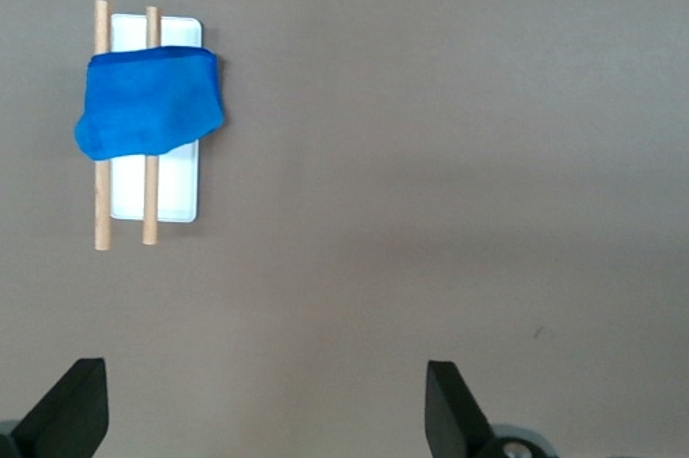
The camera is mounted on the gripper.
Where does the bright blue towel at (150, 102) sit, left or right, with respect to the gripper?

In this image, the bright blue towel at (150, 102) sits on the gripper's left.

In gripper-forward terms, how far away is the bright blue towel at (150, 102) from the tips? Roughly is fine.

The gripper's remaining advance to be level with the bright blue towel at (150, 102) is 371 millimeters.

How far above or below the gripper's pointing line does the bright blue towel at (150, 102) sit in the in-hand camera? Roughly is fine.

On the wrist cam picture, the bright blue towel at (150, 102) is away from where the fingers aim, vertically, by 114 millimeters up.

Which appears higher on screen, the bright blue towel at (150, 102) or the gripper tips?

In the frame, the bright blue towel at (150, 102) appears higher than the gripper tips.

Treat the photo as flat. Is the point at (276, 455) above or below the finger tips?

The point at (276, 455) appears below the finger tips in the photo.

